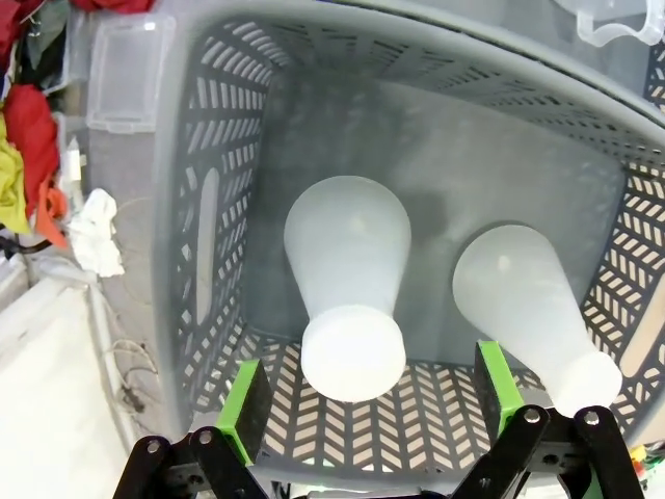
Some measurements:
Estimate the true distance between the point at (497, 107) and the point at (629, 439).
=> around 9.8 in
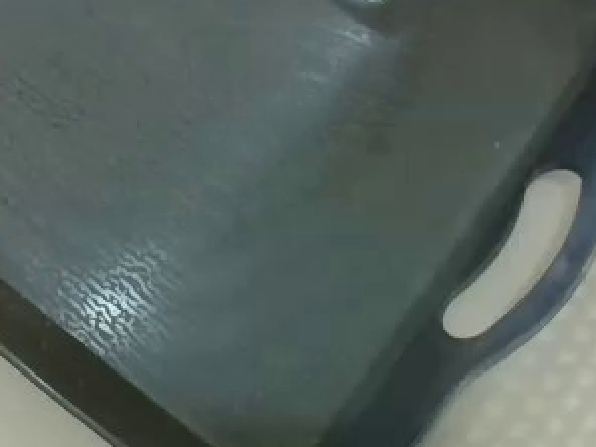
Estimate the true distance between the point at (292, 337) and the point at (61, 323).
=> around 3.3 in
